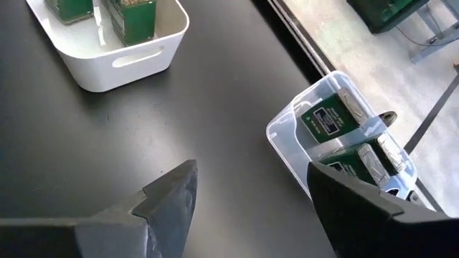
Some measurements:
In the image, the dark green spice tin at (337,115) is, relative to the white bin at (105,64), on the right.
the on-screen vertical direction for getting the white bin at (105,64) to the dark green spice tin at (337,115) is down
